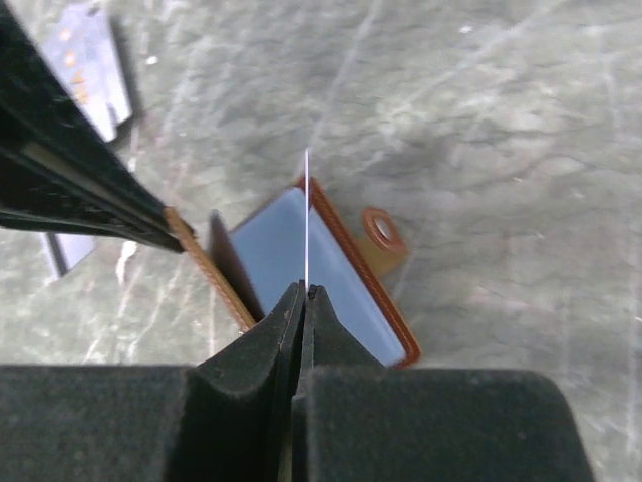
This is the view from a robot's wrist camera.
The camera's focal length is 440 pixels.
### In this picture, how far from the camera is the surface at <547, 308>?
About 179mm

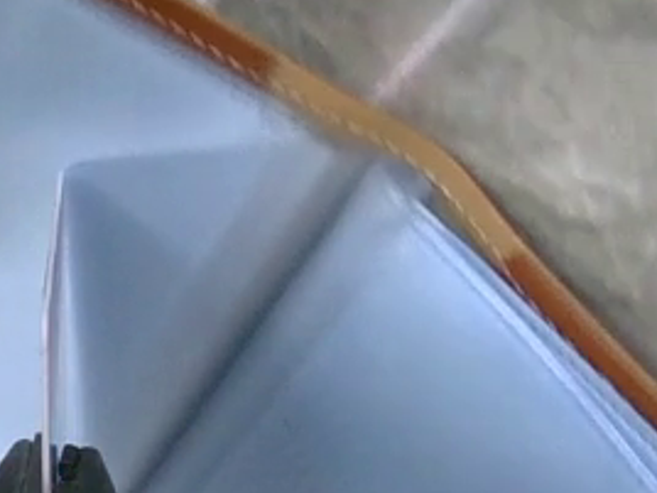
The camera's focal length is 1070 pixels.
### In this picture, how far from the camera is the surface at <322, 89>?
About 150mm

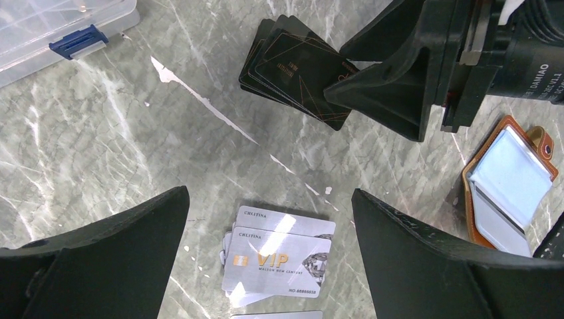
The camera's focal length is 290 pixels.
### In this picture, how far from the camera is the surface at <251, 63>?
About 220mm

